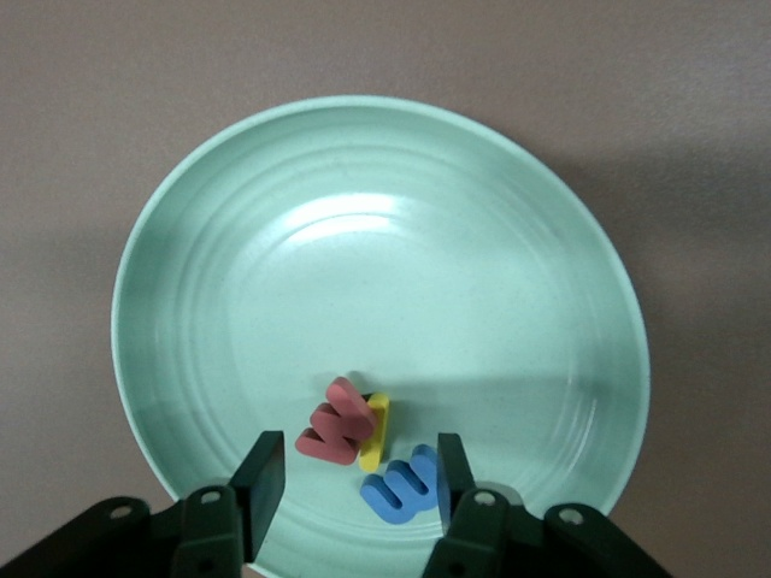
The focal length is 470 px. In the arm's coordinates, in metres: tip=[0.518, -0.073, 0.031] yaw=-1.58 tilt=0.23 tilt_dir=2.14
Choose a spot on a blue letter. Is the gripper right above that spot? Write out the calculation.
Blue letter: at (402, 485)
Where the gripper would land: (373, 439)
Offset right in the image: about 0.010 m
Offset up in the image: about -0.025 m
Image right, in the arm's axes = (cos(yaw), sin(yaw)) = (cos(-1.58), sin(-1.58)) = (-0.009, -1.000)
Image up, in the arm's axes = (-sin(yaw), cos(yaw)) = (1.000, -0.009)
Move = offset right * image right + offset up * image up = 0.010 * (-0.009, -1.000) + (-0.025) * (1.000, -0.009) = (-0.025, -0.010) m
Target = tip + move = (0.518, -0.073) + (-0.025, -0.010) = (0.493, -0.083) m
Distance to move = sqrt((-0.025)^2 + (-0.010)^2) = 0.027 m
Lined up (within 0.02 m)? 0.027 >= 0.02, so no
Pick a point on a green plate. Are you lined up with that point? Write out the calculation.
Green plate: at (362, 264)
Where the gripper would land: (373, 439)
Offset right in the image: about -0.006 m
Offset up in the image: about 0.068 m
Image right, in the arm's axes = (cos(yaw), sin(yaw)) = (cos(-1.58), sin(-1.58)) = (-0.009, -1.000)
Image up, in the arm's axes = (-sin(yaw), cos(yaw)) = (1.000, -0.009)
Move = offset right * image right + offset up * image up = -0.006 * (-0.009, -1.000) + 0.068 * (1.000, -0.009) = (0.068, 0.005) m
Target = tip + move = (0.518, -0.073) + (0.068, 0.005) = (0.586, -0.068) m
Distance to move = sqrt(0.068^2 + 0.005^2) = 0.068 m
Lined up (within 0.02 m)? 0.068 >= 0.02, so no
